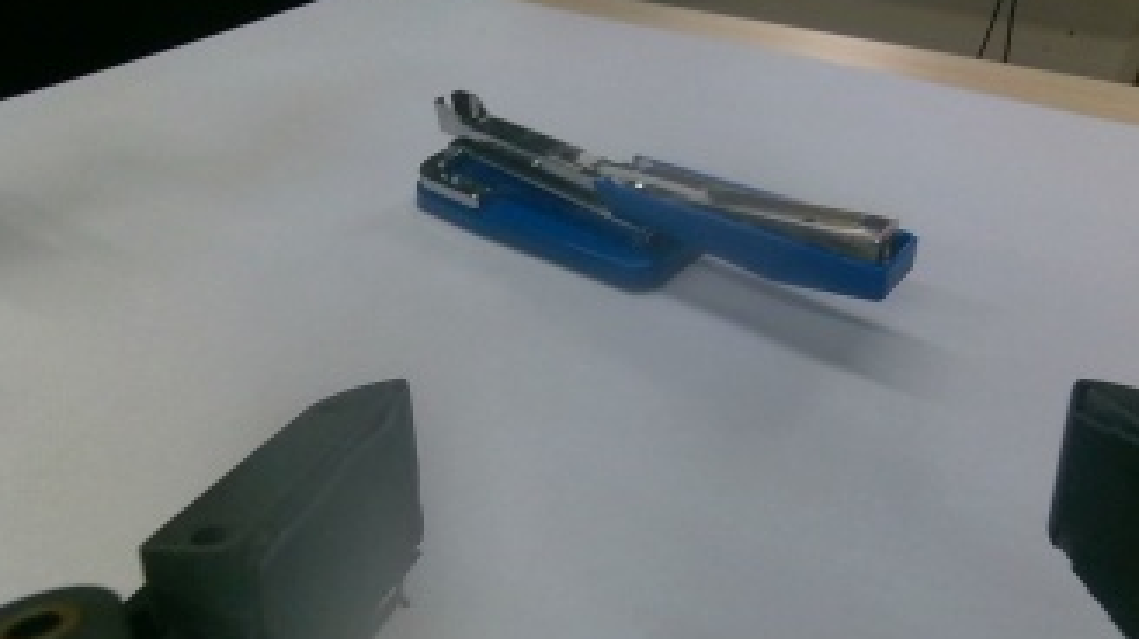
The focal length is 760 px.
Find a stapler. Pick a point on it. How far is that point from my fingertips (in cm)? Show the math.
Where the fingertips would meet: at (725, 407), depth ≈ 11.2 cm
Stapler: at (623, 220), depth ≈ 27.3 cm
Forward = object depth − fingertip depth = 27.3 − 11.2 = 16.1 cm
Right of the fingertips ≈ -2.4 cm
Down from the fingertips ≈ -5.8 cm
Distance = √(forward² + right² + down²) = √(16.1² + (-2.4)² + (-5.8)²) = 17.3 cm
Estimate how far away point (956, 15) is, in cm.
137.0
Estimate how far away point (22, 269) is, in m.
0.314
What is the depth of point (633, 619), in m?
0.176
